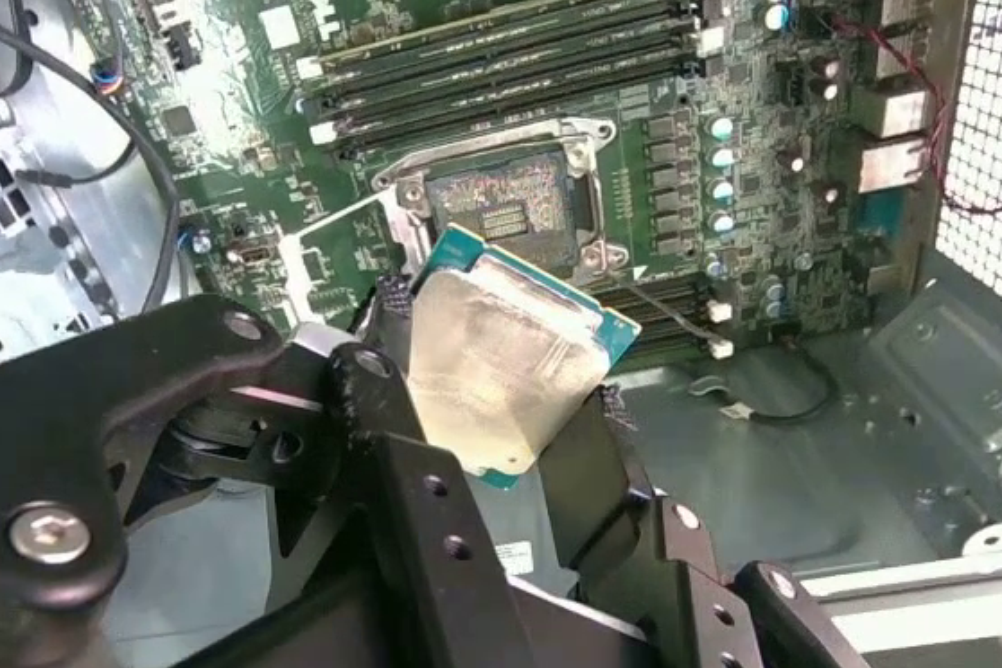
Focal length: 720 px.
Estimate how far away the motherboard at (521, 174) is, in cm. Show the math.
Physical size ~ 29.9 cm
Opposite edges: (175, 174), (922, 174)
Size in the image = 922 - 175 = 747 px
Depth = focal length * physical size / size in the image = 720 * 29.9 / 747 = 28.8 cm
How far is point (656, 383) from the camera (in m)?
0.353
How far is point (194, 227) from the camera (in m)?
0.316
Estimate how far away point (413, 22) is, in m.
0.267
